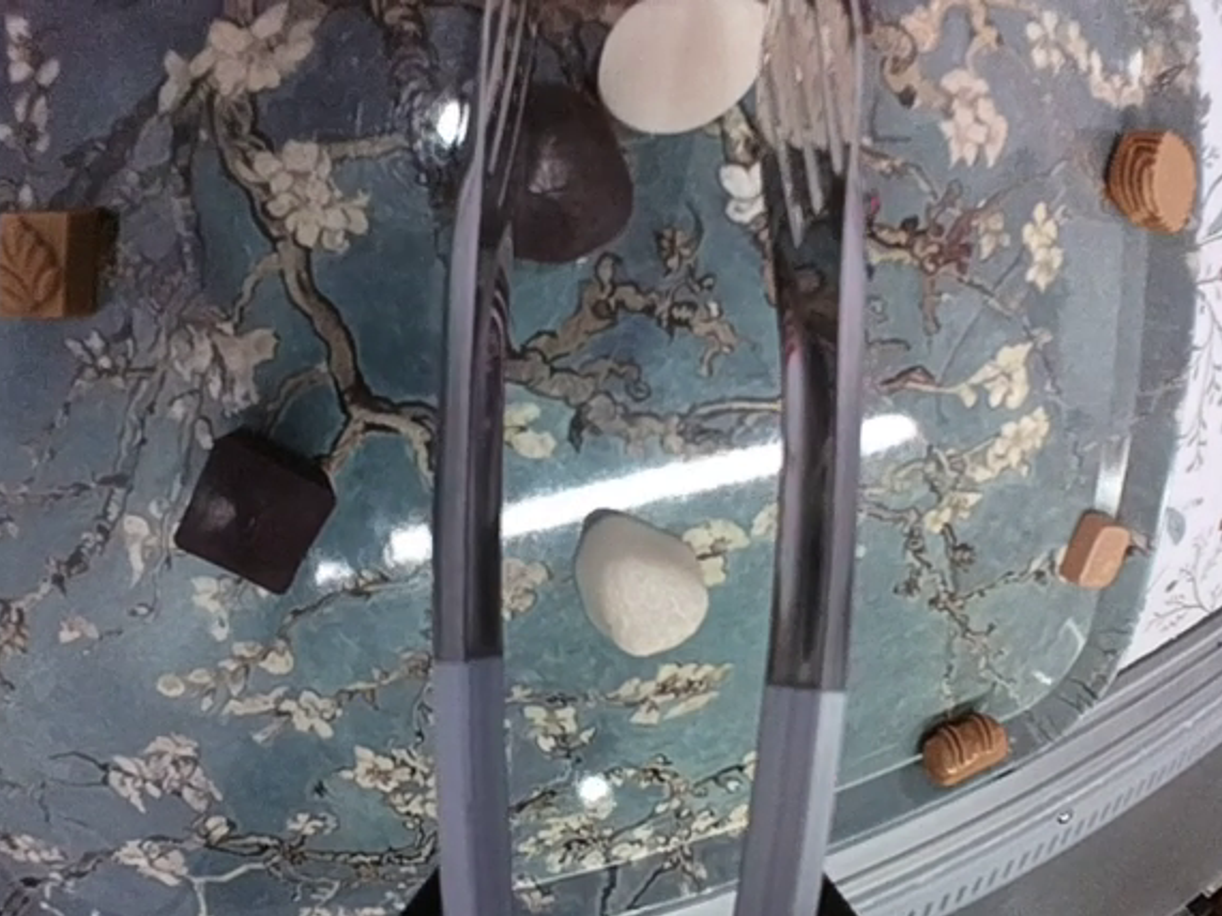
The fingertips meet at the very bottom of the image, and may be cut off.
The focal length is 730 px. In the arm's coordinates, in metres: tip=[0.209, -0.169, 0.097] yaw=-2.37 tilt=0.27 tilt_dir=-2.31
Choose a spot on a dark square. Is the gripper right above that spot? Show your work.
Dark square: pixel (262, 504)
Where the gripper would land: (528, 570)
Error right in the picture: about -0.055 m
Error up in the picture: about 0.031 m
Picture right, in the arm's axes = (cos(yaw), sin(yaw)) = (cos(-2.37), sin(-2.37)) = (-0.717, -0.697)
Picture up, in the arm's axes = (-sin(yaw), cos(yaw)) = (0.697, -0.717)
Move = error right * picture right + error up * picture up = -0.055 * (-0.717, -0.697) + 0.031 * (0.697, -0.717) = (0.061, 0.016) m
Goal = tip + move = (0.209, -0.169) + (0.061, 0.016) = (0.270, -0.153) m
Length of the move = sqrt(0.061^2 + 0.016^2) = 0.063 m
Lined up (within 0.02 m)? 0.063 >= 0.02, so no
